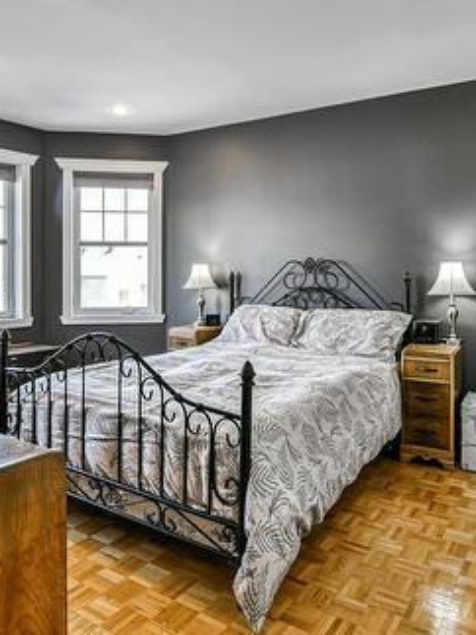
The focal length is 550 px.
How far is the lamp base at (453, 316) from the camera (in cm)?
381.6
